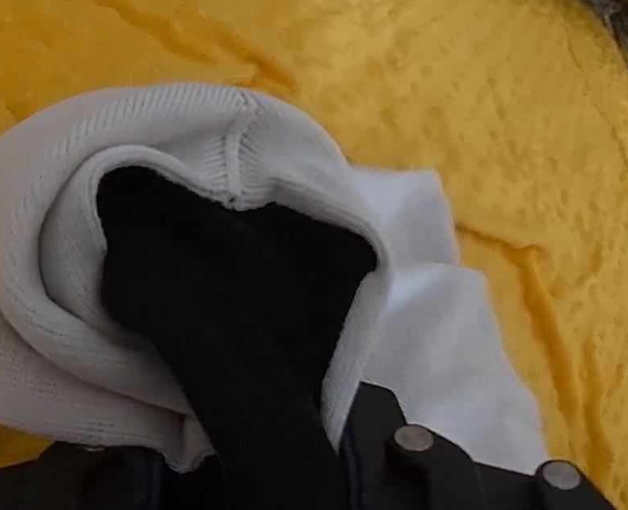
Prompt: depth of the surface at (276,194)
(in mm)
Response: About 82 mm.

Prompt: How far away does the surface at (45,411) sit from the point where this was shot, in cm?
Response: About 7.3 cm.

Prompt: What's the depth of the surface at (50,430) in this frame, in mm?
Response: About 73 mm.

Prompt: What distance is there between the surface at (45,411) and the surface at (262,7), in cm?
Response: About 18.1 cm.

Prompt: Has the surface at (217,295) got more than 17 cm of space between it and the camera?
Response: No.

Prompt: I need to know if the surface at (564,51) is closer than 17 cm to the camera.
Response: No.

